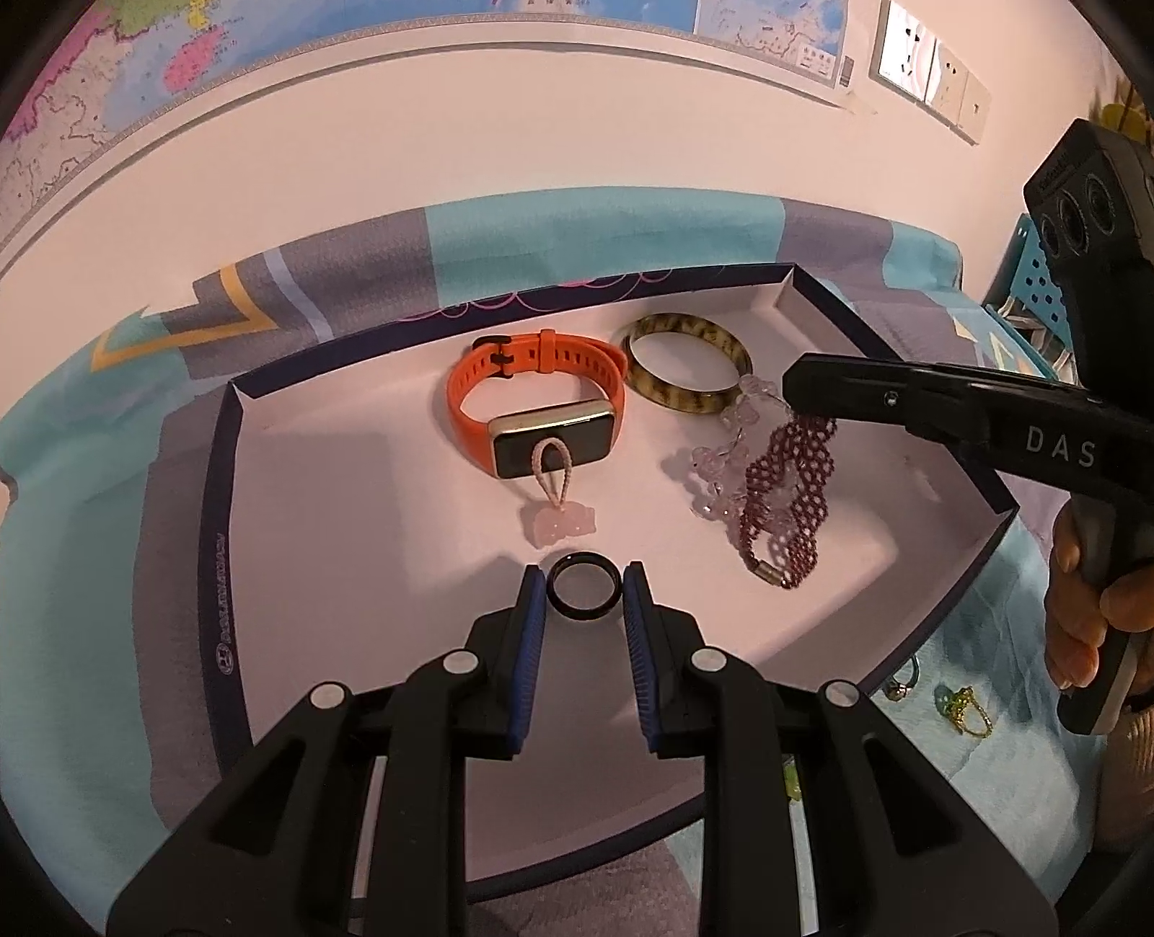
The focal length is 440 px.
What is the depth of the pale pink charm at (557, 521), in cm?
14.7
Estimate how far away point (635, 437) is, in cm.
16.8
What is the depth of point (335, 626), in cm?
11.5
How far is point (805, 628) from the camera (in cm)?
12.7
